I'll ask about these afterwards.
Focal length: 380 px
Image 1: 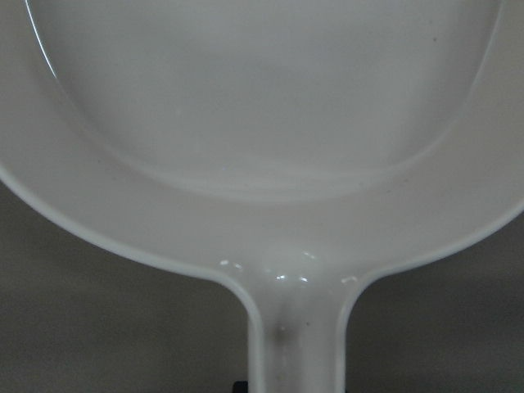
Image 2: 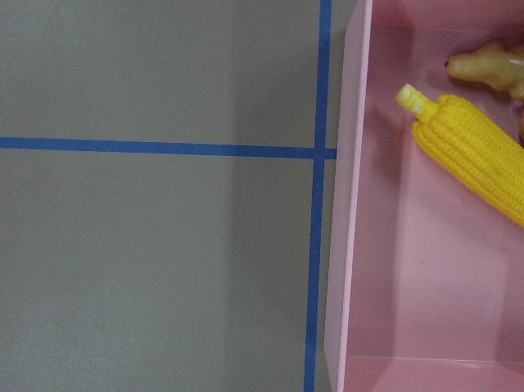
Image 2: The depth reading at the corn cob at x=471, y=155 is 297 mm.
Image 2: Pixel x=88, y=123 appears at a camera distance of 339 mm.
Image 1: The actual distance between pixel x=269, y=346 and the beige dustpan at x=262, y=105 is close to 92 mm.
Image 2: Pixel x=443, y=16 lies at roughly 311 mm from the camera.
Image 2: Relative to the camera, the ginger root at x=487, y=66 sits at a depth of 313 mm.
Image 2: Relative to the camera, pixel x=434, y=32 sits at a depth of 333 mm.
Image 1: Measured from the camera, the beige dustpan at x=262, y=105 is 150 mm away.
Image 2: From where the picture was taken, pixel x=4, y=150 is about 340 mm away.
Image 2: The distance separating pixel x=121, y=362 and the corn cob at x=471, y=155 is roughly 355 mm.
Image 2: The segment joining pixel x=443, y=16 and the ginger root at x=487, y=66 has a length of 55 mm.
